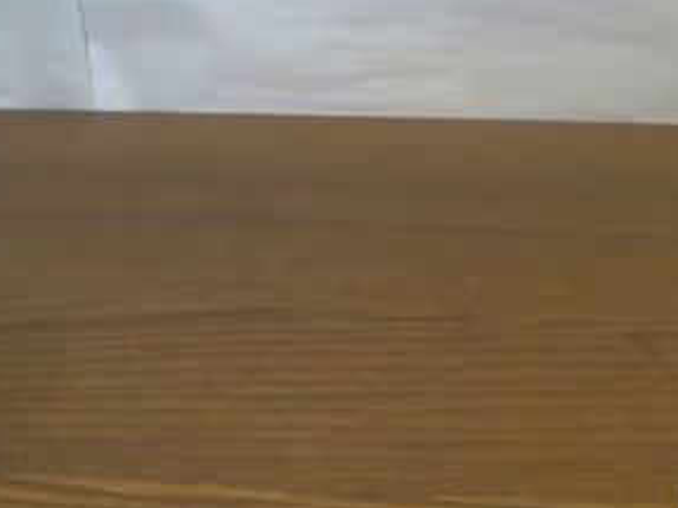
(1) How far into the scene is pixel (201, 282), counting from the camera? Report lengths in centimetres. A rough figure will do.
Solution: about 44 cm
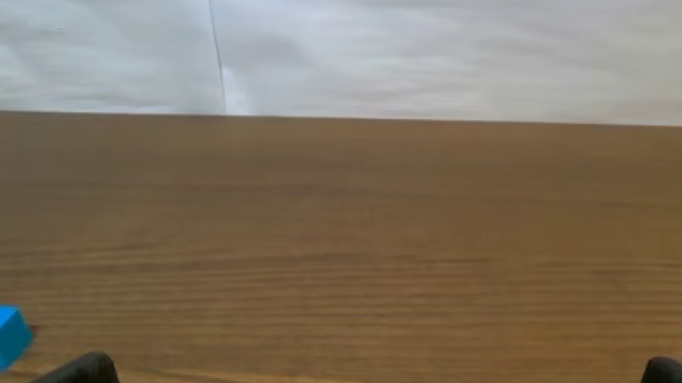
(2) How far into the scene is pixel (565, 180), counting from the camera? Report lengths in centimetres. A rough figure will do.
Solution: about 50 cm
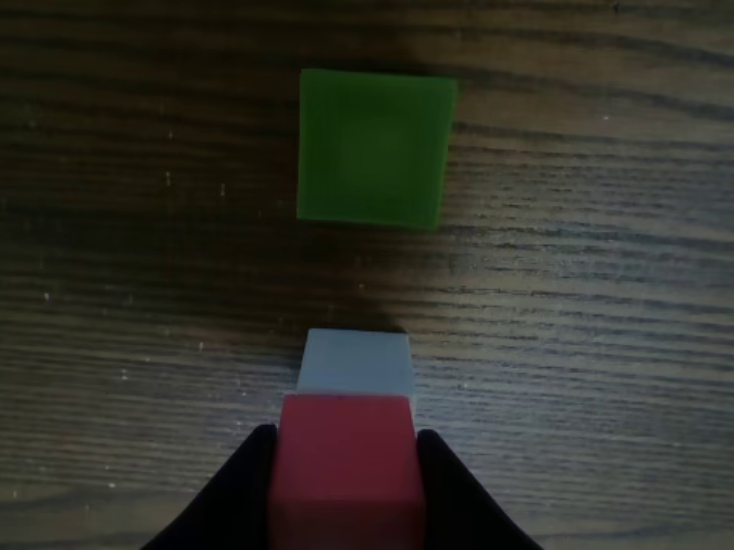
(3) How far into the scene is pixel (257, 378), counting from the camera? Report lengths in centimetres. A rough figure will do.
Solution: about 13 cm
